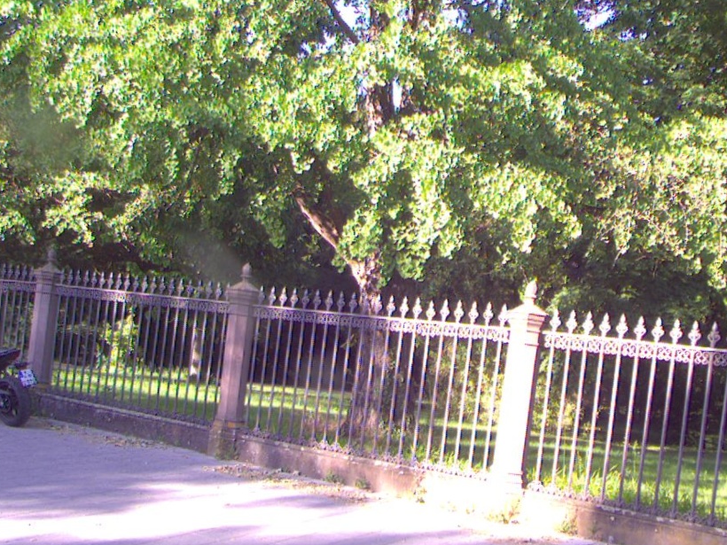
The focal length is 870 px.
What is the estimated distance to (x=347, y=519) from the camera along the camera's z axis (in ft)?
25.0

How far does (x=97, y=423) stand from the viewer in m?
11.6

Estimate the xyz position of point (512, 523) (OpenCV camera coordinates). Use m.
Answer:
(1.40, 2.27, 7.97)

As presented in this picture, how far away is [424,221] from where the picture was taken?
9.63m

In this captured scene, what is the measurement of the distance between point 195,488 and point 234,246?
20.6m

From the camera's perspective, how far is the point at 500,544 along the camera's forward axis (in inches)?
284

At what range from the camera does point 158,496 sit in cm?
793

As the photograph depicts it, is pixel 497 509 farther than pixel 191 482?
No

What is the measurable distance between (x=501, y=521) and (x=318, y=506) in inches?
68.2

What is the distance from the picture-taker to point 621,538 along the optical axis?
7.44 meters

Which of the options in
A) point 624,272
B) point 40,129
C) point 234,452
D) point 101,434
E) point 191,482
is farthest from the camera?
point 624,272

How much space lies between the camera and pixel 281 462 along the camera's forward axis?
9.77 metres

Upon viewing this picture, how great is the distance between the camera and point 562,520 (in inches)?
307

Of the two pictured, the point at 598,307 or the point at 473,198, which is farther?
the point at 598,307

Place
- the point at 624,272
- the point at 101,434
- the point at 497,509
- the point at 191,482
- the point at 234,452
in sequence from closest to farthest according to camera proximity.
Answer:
the point at 497,509 < the point at 191,482 < the point at 234,452 < the point at 101,434 < the point at 624,272

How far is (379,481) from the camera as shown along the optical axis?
899cm

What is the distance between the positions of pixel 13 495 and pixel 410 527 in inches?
135

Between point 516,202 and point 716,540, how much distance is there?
12.0 ft

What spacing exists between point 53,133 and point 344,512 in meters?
7.42

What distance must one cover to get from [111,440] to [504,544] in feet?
18.5

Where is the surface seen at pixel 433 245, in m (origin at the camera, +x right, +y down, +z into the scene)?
(0.78, -0.28, 9.74)

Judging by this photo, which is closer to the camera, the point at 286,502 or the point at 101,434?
the point at 286,502

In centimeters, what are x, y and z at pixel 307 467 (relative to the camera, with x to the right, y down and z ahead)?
(-61, 207, 953)
